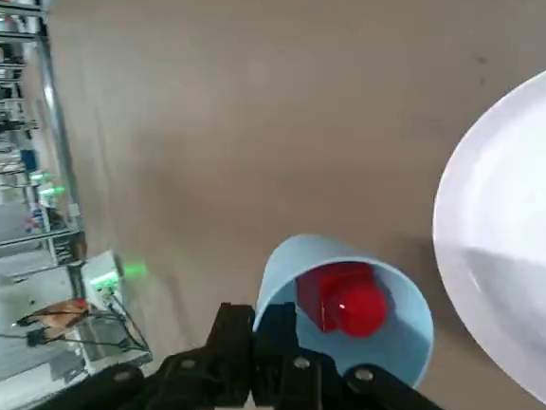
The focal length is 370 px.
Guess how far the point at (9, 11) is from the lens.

162.9 cm

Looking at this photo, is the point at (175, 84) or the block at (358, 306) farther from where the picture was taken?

The point at (175, 84)

